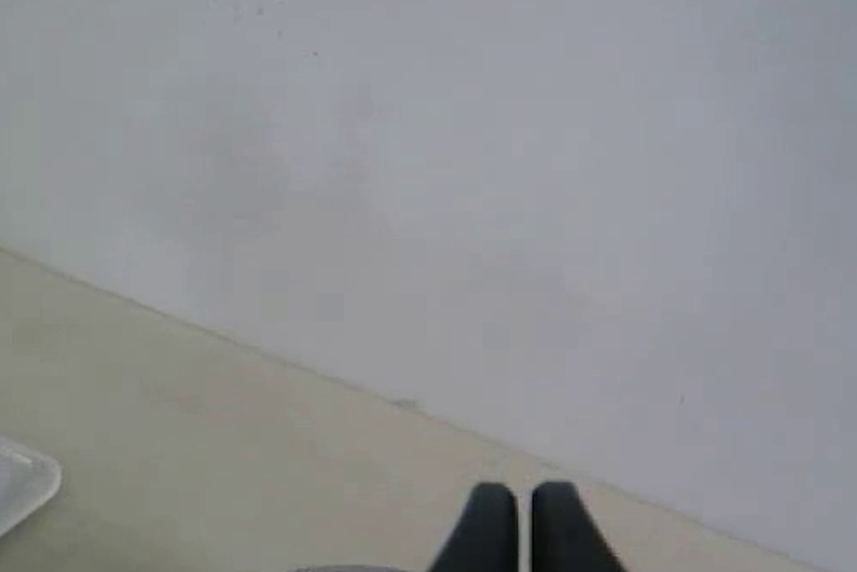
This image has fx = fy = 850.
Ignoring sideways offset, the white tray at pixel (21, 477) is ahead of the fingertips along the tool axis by 30 centimeters.
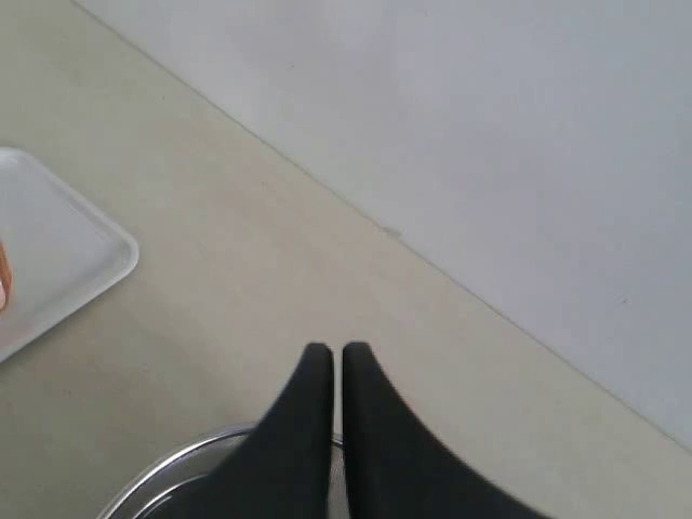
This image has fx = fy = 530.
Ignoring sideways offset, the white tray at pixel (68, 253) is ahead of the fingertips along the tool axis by 28 centimeters.
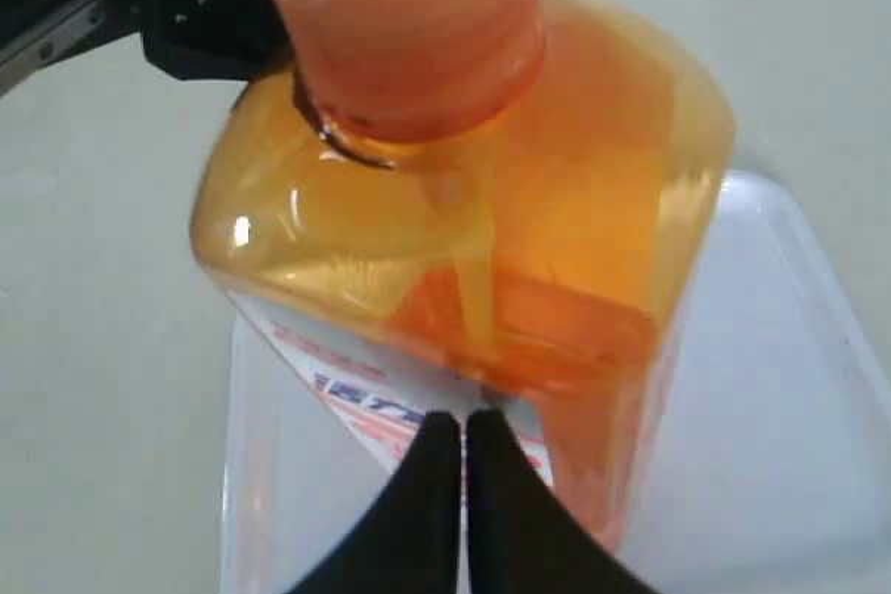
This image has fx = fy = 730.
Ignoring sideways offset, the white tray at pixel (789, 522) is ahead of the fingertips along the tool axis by 9 centimeters.
